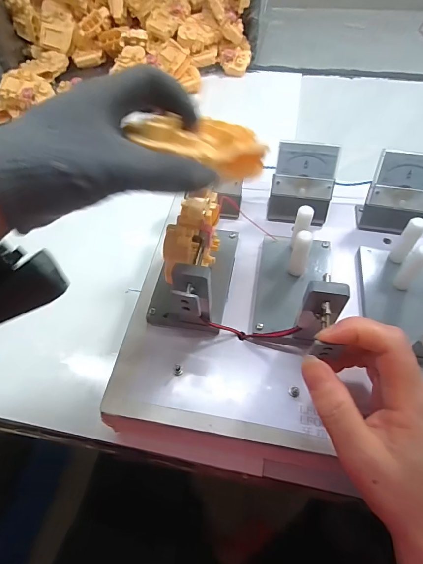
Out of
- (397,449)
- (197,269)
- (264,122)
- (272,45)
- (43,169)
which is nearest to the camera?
(43,169)

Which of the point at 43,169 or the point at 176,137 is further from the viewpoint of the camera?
the point at 176,137

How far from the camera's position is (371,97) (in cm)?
67.9

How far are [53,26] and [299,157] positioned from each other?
26.38 inches

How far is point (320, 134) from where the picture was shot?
2.031 ft

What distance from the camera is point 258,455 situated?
30.7 cm

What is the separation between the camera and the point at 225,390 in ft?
0.904

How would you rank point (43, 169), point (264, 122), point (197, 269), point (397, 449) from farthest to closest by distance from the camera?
point (264, 122)
point (197, 269)
point (397, 449)
point (43, 169)

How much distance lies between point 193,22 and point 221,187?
21.91 inches

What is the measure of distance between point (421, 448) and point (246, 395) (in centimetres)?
12.4

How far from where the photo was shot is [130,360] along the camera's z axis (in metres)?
0.291

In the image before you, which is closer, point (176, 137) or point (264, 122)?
point (176, 137)

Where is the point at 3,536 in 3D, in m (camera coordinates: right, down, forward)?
(-0.497, 0.608, 0.795)

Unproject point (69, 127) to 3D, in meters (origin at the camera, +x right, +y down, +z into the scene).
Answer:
(-0.072, -0.078, 0.168)

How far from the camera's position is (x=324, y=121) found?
0.640 meters

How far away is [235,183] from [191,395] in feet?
0.722

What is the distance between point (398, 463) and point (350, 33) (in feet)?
3.577

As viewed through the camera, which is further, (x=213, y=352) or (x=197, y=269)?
(x=213, y=352)

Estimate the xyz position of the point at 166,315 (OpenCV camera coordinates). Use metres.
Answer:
(-0.041, 0.030, 0.305)

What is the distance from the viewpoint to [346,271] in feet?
1.112

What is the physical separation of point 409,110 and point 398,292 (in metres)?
0.530

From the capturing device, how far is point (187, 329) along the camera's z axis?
30.5 cm

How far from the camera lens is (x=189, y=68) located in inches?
26.94
